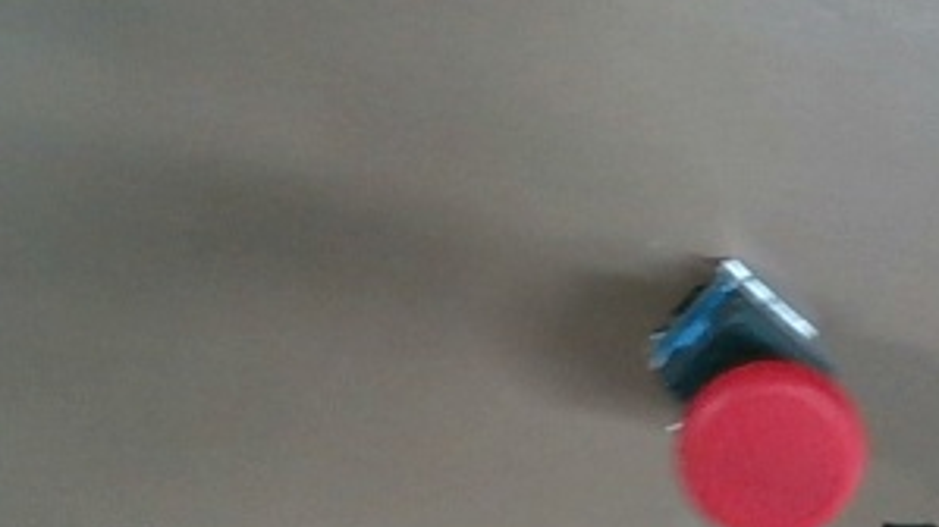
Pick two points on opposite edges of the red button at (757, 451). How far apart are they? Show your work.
Actual span ≈ 3.8 cm
Edges: (679, 451), (865, 451)
Span in pixels = 865 - 679 = 186 px
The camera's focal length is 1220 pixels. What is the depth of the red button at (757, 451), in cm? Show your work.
Distance from the camera = focal length × actual span / span in pixels = 1220 × 3.8 / 186 = 24.9 cm
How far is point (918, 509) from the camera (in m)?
0.331
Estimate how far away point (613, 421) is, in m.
0.327
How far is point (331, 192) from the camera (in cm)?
31.8
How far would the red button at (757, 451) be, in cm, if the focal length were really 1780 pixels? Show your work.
Distance from the camera = focal length × actual span / span in pixels = 1780 × 3.8 / 186 = 36.4 cm
